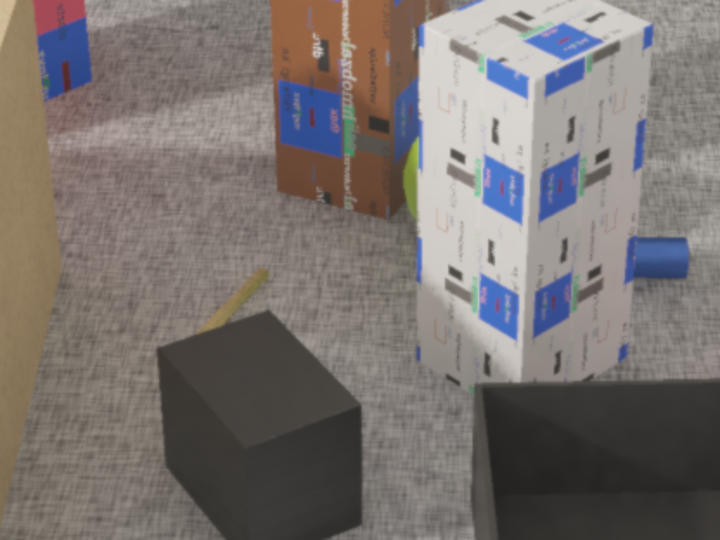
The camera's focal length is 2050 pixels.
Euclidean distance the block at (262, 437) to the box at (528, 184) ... 16 centimeters
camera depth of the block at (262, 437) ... 83 centimeters
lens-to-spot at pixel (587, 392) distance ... 86 centimeters
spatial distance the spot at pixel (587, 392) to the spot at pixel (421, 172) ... 13 centimeters
